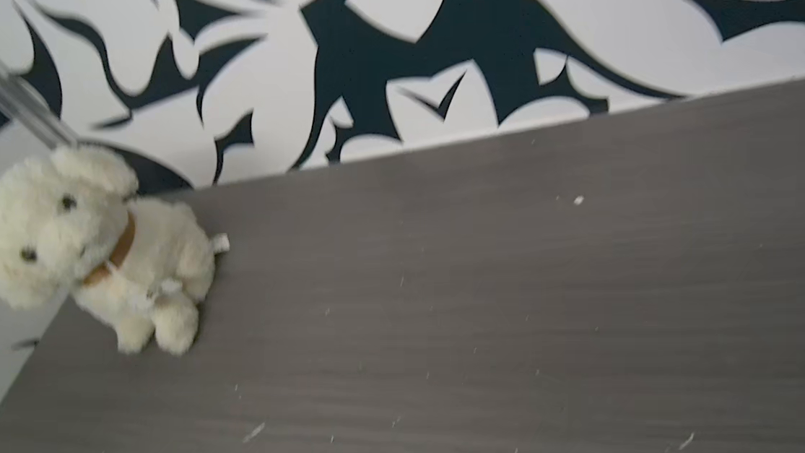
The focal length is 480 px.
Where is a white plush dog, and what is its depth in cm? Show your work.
Location: (85, 254)
Edges: (75, 301), (130, 167)
Apparent size = √((130 - 75)² + (301 - 167)²) = 145 px
Physical size ≈ 14.1 cm
Distance = focal length · physical size / apparent size = 480 · 14.1 / 145 = 46.7 cm
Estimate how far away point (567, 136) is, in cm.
51.7
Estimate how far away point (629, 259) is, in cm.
39.9
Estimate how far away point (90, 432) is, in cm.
55.3
